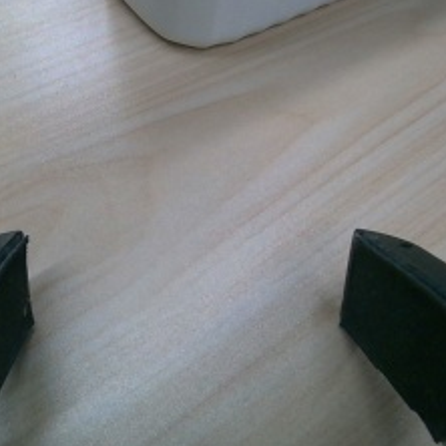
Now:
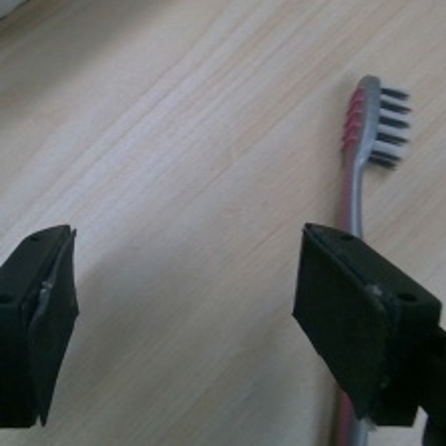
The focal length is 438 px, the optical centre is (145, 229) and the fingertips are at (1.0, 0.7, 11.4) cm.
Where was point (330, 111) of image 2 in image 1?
out of view
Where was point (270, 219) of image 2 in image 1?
out of view
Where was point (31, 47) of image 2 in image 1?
[281, 60]
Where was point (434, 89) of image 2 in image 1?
out of view
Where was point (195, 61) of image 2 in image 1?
out of view
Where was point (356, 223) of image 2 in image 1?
out of view
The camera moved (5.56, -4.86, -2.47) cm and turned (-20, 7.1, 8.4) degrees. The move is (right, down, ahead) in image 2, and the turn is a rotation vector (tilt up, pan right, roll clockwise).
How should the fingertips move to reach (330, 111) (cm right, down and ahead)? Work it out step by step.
Same point in image 1: out of view, so can't triangulate
Estimated depth ≈ 15.2 cm
Right of the camera = (x - centre x) · depth / focal length = (330 - 145) · 15.2 / 438 = 6.4 cm
Down from the camera = (y - centre y) · depth / focal length = (111 - 229) · 15.2 / 438 = -4.1 cm
Offset = (right, down, depth) - fingertips = (6.4, -4.1, 15.2) - (1.0, 0.7, 11.4) = (5.4, -4.8, 3.8) cm
Between the fingers? no
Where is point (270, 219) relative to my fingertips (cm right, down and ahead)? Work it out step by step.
Same point in image 1: out of view, so can't triangulate
Estimated depth ≈ 14.4 cm
Right of the camera = (x - centre x) · depth / focal length = (270 - 145) · 14.4 / 438 = 4.1 cm
Down from the camera = (y - centre y) · depth / focal length = (219 - 229) · 14.4 / 438 = -0.3 cm
Offset = (right, down, depth) - fingertips = (4.1, -0.3, 14.4) - (1.0, 0.7, 11.4) = (3.1, -1.0, 3.0) cm
Between the fingers? no
